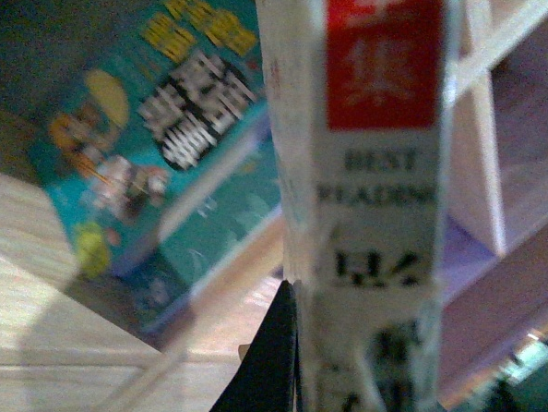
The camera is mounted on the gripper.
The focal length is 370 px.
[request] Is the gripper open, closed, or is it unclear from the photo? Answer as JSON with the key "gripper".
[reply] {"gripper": "unclear"}
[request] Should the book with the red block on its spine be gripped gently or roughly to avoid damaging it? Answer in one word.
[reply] Gently
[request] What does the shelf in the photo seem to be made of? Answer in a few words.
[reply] Light-coloured wood
[request] Give me the depth of the teal books at [182, 175].
[reply] 276 millimeters.
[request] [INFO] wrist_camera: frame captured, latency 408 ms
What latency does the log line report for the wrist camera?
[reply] The log line reports a latency of 408 ms.
